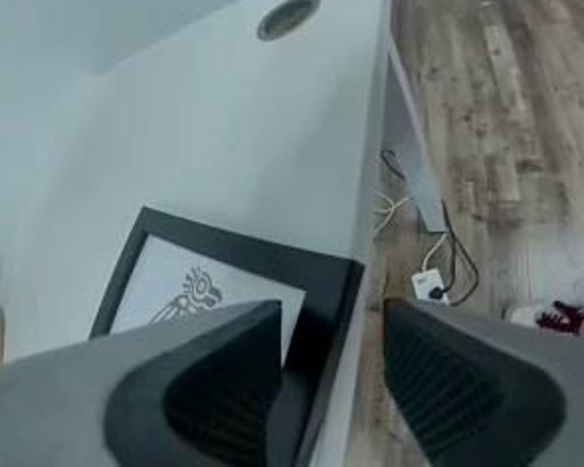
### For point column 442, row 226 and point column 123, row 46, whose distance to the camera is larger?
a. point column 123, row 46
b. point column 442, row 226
b.

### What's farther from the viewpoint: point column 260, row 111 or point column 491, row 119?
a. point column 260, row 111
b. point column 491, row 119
b.

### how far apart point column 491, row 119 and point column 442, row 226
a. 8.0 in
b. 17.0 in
b.

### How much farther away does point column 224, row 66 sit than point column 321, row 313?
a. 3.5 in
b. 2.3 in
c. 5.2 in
c.

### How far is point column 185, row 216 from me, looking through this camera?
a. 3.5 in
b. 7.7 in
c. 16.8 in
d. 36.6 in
b.

